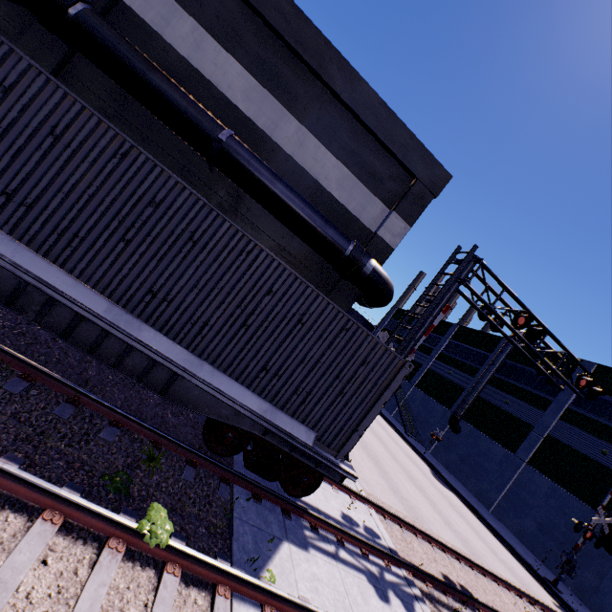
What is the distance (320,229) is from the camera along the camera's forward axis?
9188mm

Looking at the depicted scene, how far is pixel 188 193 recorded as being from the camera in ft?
17.4

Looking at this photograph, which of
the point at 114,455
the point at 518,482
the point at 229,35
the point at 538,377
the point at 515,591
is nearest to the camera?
the point at 114,455

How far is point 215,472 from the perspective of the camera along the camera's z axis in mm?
6012

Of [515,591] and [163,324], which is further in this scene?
[515,591]

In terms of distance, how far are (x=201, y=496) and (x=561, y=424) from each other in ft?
98.9

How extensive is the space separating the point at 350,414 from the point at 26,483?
523cm

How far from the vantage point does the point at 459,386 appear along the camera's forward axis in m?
34.6

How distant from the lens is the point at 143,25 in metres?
8.77

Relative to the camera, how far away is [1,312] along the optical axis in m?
6.04

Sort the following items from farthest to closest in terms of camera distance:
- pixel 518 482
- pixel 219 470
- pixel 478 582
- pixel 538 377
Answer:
pixel 538 377 > pixel 518 482 > pixel 478 582 > pixel 219 470

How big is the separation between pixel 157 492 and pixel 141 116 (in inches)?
389

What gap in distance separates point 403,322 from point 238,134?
27.6 ft

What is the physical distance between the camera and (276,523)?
5969mm

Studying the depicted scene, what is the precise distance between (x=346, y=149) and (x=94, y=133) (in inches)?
309

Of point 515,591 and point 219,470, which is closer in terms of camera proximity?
point 219,470

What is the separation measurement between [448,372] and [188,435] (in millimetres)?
36731

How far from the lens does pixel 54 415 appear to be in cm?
480

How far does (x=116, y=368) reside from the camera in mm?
5367

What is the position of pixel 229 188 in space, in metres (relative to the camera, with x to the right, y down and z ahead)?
(-2.46, -3.78, 9.88)

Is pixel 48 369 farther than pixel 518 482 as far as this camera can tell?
No

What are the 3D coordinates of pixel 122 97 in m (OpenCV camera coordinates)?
(-5.32, -6.07, 8.89)

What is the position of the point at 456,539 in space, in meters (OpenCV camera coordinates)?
(6.69, 10.38, 13.59)
